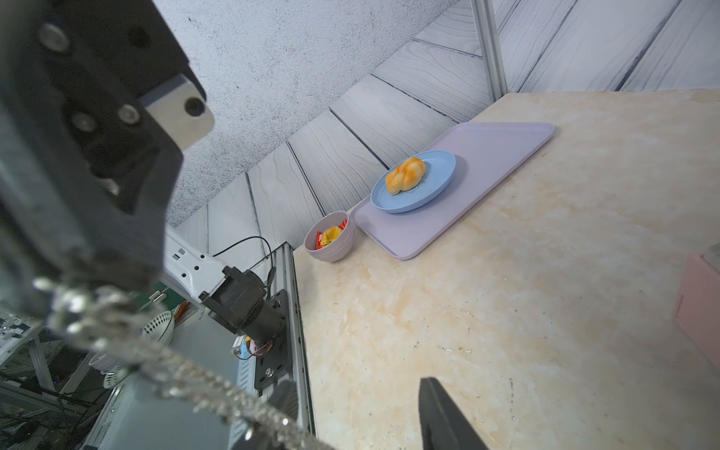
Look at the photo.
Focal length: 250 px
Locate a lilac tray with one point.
(487, 156)

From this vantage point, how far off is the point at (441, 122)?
28.5 inches

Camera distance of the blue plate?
19.4 inches

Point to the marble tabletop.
(507, 311)

